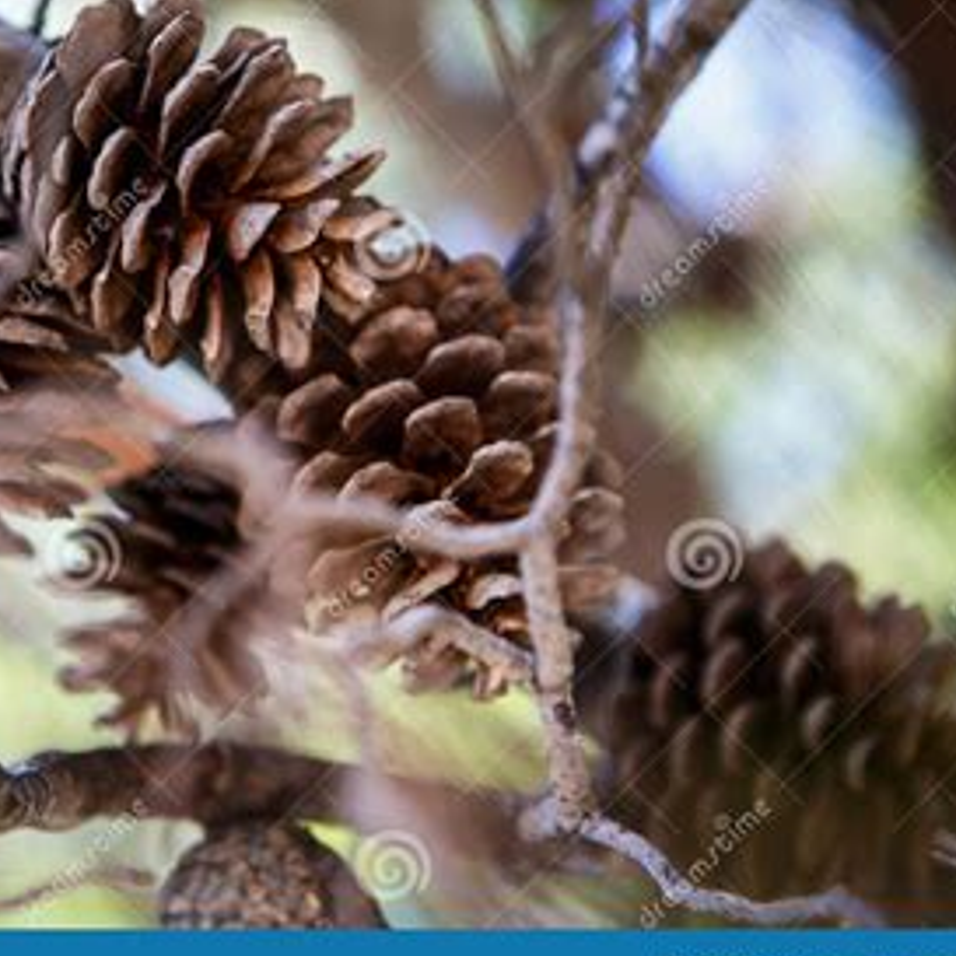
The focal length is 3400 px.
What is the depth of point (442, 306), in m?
0.618
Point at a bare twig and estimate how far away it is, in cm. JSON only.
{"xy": [96, 800], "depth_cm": 63.7}
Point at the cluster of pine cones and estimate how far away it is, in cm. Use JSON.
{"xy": [348, 411], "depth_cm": 61.1}
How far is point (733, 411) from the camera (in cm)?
65.0
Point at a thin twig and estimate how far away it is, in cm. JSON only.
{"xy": [709, 898], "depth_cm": 62.6}
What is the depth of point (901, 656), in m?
0.641
